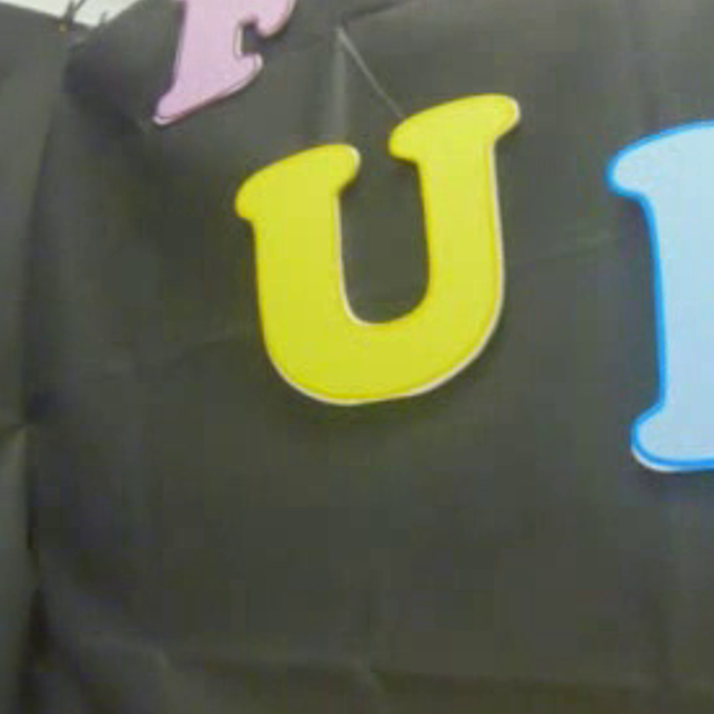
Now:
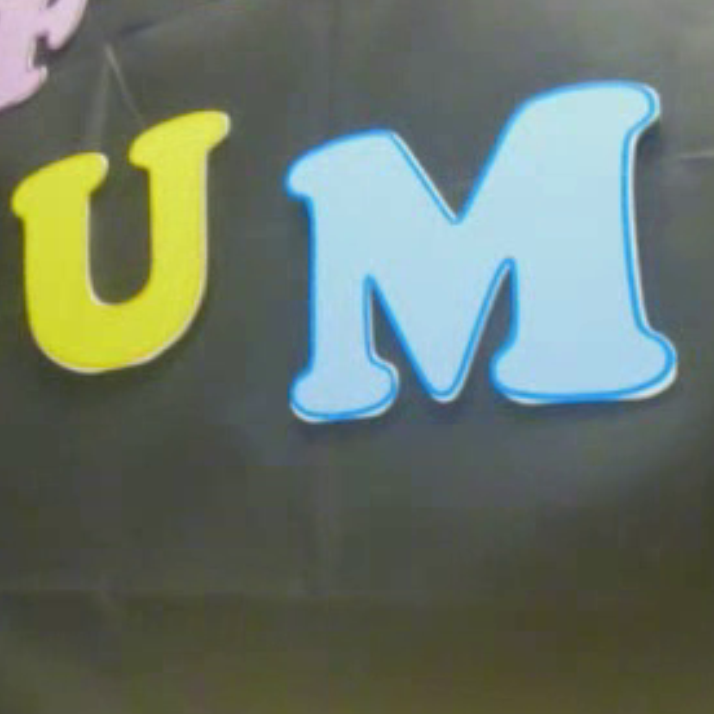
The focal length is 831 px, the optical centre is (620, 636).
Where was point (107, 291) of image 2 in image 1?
[368, 307]
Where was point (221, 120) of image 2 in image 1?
[508, 105]
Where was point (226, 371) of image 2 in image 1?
[532, 407]
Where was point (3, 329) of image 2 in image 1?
[231, 352]
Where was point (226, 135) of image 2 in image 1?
[516, 124]
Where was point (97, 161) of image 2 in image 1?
[345, 154]
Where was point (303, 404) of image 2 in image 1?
[650, 449]
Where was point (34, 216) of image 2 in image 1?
[266, 218]
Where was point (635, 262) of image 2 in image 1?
out of view
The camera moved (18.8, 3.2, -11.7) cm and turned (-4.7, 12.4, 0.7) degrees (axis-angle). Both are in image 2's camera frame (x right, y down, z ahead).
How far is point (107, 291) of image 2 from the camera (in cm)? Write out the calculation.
Match in image 1: (368, 307)
Lens distortion: too large to triangulate
Estimated depth: about 71.6 cm
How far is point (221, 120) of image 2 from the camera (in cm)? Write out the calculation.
Match in image 1: (508, 105)
Lens distortion: too large to triangulate
Estimated depth: about 63.7 cm
